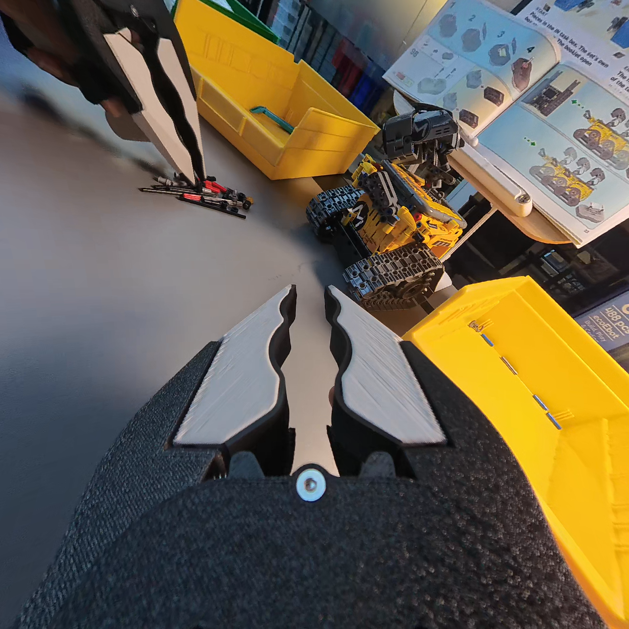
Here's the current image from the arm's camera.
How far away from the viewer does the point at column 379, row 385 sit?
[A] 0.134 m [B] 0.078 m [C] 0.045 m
B
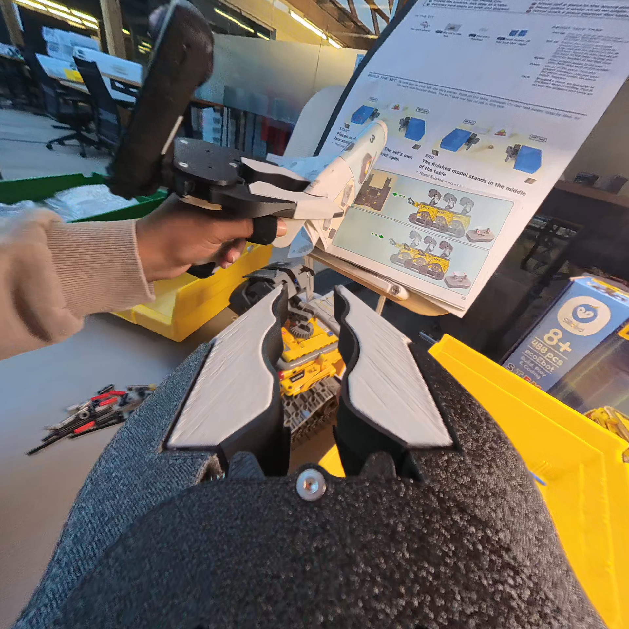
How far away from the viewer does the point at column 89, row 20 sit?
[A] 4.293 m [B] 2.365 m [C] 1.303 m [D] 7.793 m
A
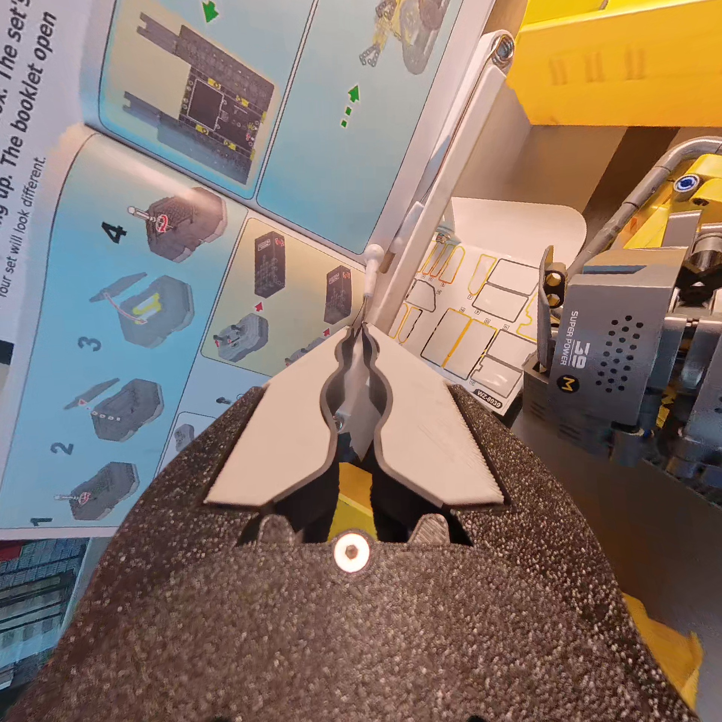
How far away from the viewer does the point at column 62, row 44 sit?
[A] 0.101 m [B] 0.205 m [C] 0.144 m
A
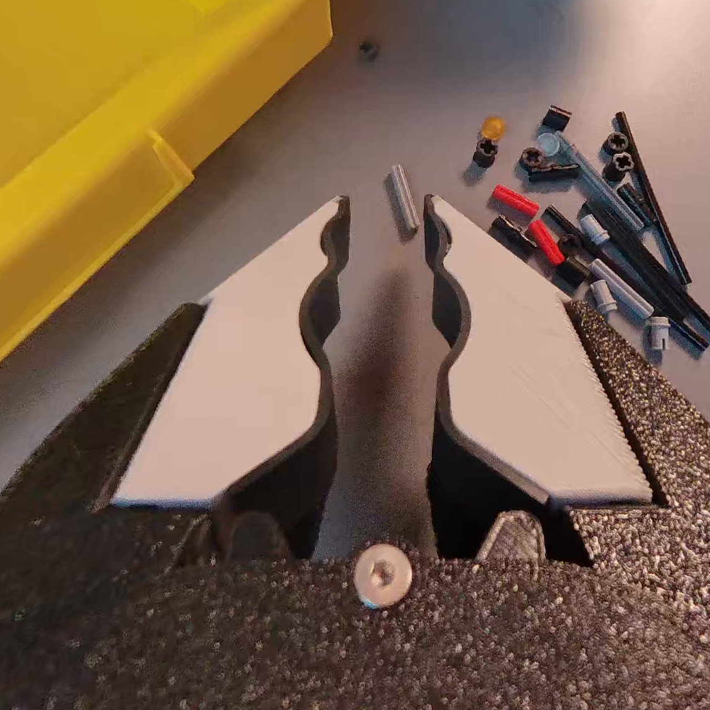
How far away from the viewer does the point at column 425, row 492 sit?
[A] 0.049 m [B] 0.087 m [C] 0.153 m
C
